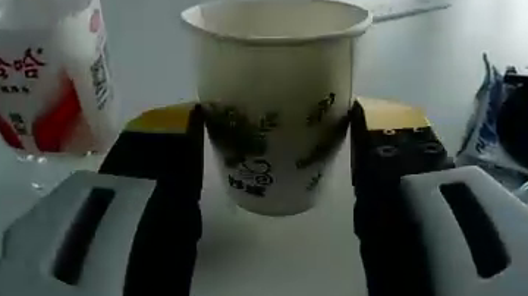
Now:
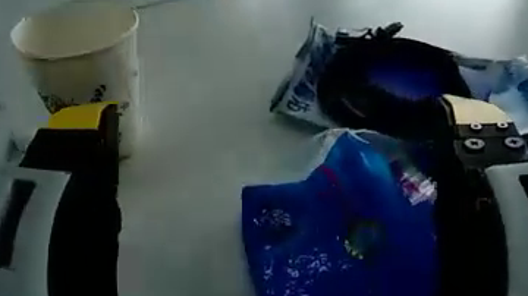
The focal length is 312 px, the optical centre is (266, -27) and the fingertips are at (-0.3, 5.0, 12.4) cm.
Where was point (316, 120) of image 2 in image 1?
[503, 163]
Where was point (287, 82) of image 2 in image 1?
[473, 123]
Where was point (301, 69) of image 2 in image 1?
[483, 109]
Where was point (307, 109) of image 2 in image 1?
[492, 151]
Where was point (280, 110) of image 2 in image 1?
[469, 154]
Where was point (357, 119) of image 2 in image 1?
out of view
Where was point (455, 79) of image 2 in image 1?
out of view
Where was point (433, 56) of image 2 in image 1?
out of view
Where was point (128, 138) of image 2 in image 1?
[322, 185]
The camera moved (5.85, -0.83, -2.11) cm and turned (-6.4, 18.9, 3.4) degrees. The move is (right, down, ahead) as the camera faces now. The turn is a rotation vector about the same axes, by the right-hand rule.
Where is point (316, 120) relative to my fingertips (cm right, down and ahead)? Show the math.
Same point in image 1: (503, 163)
Lens distortion: too large to triangulate
Depth by eye: about 17.8 cm
Right of the camera: about 3.1 cm
Down from the camera: about 9.2 cm
Offset = (right, down, depth) - fingertips = (3.1, 9.2, 17.8) - (-0.3, 5.0, 12.4) = (3.4, 4.2, 5.4) cm
Between the fingers? no
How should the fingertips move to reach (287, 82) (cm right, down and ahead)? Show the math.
Same point in image 1: (473, 123)
Lens distortion: too large to triangulate
Depth by eye: about 19.9 cm
Right of the camera: about 1.4 cm
Down from the camera: about 7.3 cm
Offset = (right, down, depth) - fingertips = (1.4, 7.3, 19.9) - (-0.3, 5.0, 12.4) = (1.7, 2.3, 7.5) cm
Between the fingers? no
